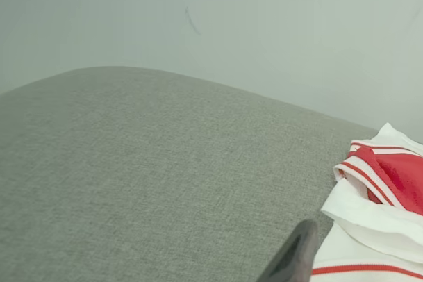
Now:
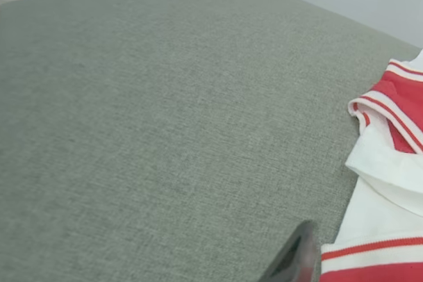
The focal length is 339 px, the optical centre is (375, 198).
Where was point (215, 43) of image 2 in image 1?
[118, 193]
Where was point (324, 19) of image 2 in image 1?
[264, 121]
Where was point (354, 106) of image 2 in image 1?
hidden
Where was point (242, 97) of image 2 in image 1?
out of view
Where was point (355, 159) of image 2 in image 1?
moved
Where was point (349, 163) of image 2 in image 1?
moved
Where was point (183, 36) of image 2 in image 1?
[76, 190]
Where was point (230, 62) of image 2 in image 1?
[134, 224]
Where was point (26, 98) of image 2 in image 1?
out of view
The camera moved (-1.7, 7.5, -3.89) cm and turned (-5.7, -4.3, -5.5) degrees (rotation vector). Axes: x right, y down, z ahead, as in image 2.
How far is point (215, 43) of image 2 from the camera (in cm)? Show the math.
In image 1: (118, 193)
Lens distortion: small
With the camera's turn undone = (118, 193) rotated by (5.7, 4.3, 5.5) degrees = (157, 138)
Shift in y = 138 - 43 = 95 px
Pixels from centre = 138 - 198 = -60 px
Depth = (focal length * move down - pixels from centre * move ahead) / shift = (339 * 7.5 - (-60) * (-3.89)) / 95 = (2542.5 - 233.4) / 95 = 2309.1 / 95 = 24.3 cm
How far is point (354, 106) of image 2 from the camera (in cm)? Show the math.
In image 1: hidden, so can't triangulate
Estimated depth: about 22.2 cm
